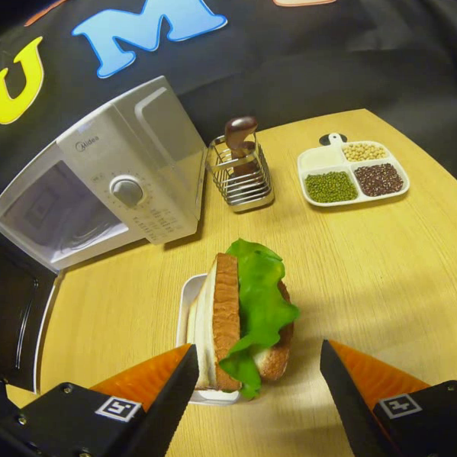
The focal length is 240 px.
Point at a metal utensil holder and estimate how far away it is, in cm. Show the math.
Location: (246, 192)
Edges: (213, 180), (266, 163)
Apparent size = √((266 − 213)² + (180 − 163)²) = 56 px
True size ≈ 7.7 cm
Distance = focal length × true size / apparent size = 240 × 7.7 / 56 = 33.0 cm
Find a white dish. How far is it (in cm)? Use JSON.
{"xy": [321, 160], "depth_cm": 37.0}
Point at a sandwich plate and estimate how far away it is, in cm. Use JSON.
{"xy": [189, 288], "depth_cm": 26.7}
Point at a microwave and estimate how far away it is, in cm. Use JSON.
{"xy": [104, 192], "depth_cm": 26.3}
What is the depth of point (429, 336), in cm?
18.0
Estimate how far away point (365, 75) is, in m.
0.413
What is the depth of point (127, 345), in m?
0.282
